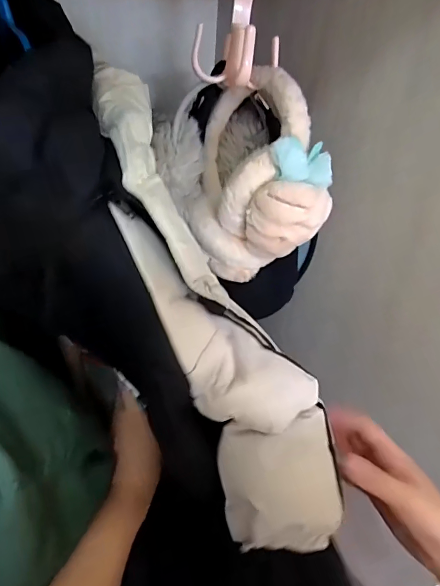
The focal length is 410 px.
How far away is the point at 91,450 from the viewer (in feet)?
1.132

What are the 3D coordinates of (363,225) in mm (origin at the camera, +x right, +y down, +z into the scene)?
(167, -79, 481)

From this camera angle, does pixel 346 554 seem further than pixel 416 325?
Yes

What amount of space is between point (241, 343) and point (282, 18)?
0.413 metres

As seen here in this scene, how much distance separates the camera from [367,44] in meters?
0.404

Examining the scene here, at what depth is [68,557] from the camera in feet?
1.099

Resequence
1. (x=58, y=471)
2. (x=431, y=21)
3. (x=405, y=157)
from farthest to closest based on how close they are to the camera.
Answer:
(x=405, y=157), (x=431, y=21), (x=58, y=471)

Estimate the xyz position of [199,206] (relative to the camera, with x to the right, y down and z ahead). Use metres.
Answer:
(-0.022, -0.091, 0.434)

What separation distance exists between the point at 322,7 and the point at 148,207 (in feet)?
1.142

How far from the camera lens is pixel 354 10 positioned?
15.91 inches

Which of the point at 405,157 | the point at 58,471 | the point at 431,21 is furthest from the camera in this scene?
the point at 405,157

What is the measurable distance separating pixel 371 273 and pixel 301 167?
0.191 meters

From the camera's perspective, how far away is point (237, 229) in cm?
40.7

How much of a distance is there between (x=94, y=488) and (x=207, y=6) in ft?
1.905

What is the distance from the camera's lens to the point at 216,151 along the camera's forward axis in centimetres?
47.6

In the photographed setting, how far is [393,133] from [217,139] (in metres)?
0.186

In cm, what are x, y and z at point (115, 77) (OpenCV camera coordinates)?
(-8.2, -17.0, 32.7)

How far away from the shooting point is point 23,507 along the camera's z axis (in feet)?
0.765

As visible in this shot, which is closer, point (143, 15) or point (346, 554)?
point (143, 15)

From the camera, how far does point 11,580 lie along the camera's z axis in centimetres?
26.4

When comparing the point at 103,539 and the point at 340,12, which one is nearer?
the point at 103,539

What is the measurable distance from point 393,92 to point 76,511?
1.531 ft

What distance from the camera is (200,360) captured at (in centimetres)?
24.4
